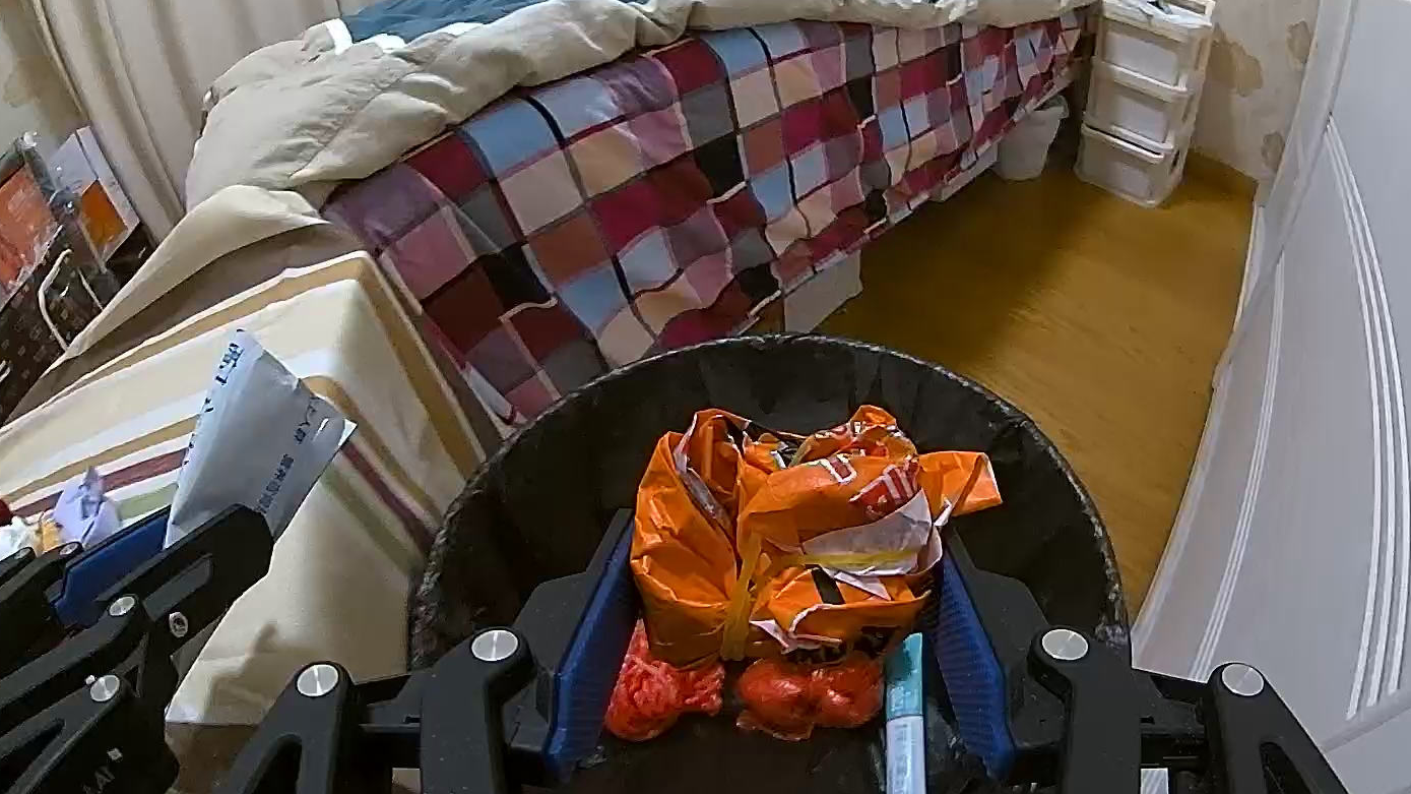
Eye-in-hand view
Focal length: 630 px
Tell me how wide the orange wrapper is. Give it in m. 0.035
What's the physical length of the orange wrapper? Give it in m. 0.052
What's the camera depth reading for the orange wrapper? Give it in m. 0.095
